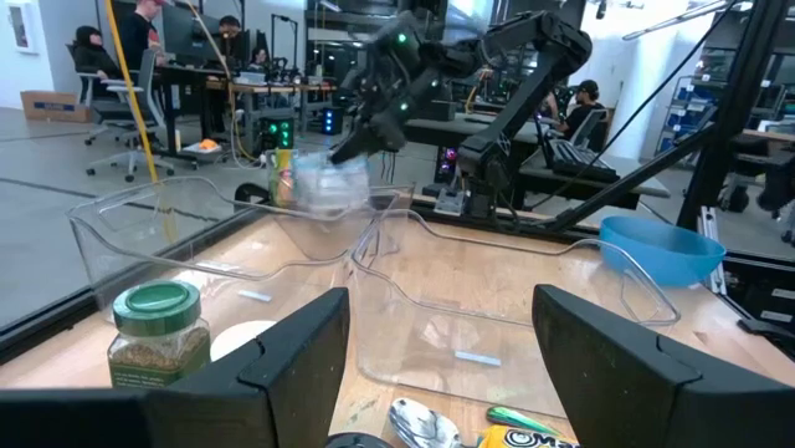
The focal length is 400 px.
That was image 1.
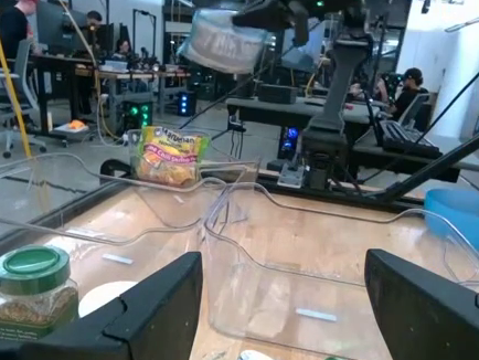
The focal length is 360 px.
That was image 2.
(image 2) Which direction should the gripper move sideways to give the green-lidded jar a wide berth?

right

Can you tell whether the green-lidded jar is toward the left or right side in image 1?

left

